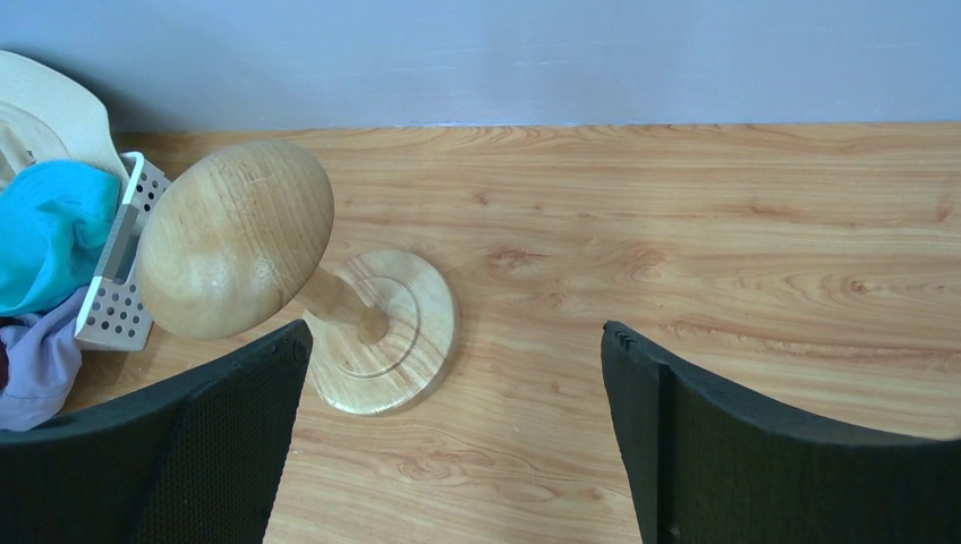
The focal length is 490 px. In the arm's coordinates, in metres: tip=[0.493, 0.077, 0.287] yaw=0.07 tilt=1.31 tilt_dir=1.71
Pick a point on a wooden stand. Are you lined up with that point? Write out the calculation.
Wooden stand: pixel (235, 237)
Spot straight below the gripper: (553, 434)
Error right in the picture ~ -0.128 m
Error up in the picture ~ 0.071 m
Picture right, in the arm's axes = (cos(yaw), sin(yaw)) = (cos(0.07), sin(0.07)) = (0.998, 0.070)
Picture up, in the arm's axes = (-sin(yaw), cos(yaw)) = (-0.070, 0.998)
Move = error right * picture right + error up * picture up = -0.128 * (0.998, 0.070) + 0.071 * (-0.070, 0.998) = (-0.133, 0.062) m
Target = tip + move = (0.493, 0.077) + (-0.133, 0.062) = (0.360, 0.139) m
Length of the move = sqrt((-0.133)**2 + 0.062**2) = 0.147 m
Lined up (within 0.02 m)? 0.147 >= 0.02, so no
